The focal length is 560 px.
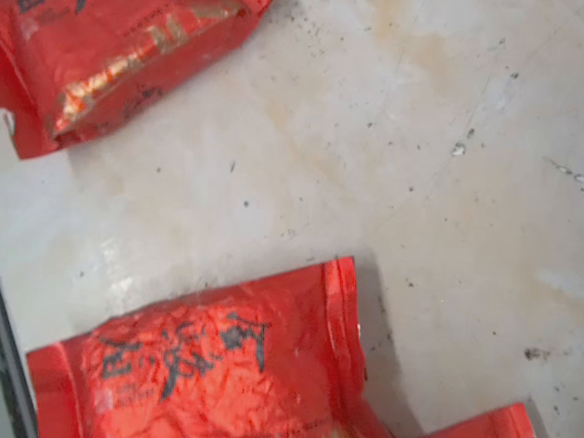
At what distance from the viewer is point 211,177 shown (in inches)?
7.51

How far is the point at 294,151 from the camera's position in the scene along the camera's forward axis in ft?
0.62

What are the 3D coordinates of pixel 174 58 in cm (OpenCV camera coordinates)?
(-3.8, -4.9, 18.1)

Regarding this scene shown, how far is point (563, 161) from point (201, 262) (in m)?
0.12

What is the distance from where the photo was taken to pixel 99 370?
0.16m

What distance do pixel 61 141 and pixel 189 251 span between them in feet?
0.18

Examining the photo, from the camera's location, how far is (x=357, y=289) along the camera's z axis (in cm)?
16.5

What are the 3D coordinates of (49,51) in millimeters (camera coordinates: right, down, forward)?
(-77, -50, 180)

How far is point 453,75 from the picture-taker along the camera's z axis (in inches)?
7.22

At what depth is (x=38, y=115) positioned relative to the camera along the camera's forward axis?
18.6cm

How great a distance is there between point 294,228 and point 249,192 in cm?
1.9

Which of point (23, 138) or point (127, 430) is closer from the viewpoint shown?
point (127, 430)

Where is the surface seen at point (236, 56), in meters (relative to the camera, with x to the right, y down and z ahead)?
(-0.019, -0.054, 0.196)

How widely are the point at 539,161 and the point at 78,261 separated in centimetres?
15.6

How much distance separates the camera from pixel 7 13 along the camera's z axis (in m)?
0.19

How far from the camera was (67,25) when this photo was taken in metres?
0.18

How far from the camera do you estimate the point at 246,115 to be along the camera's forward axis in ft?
0.63

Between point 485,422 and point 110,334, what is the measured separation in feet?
0.36

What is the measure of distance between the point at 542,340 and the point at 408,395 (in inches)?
1.72

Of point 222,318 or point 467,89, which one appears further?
point 467,89

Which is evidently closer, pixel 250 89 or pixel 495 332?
pixel 495 332
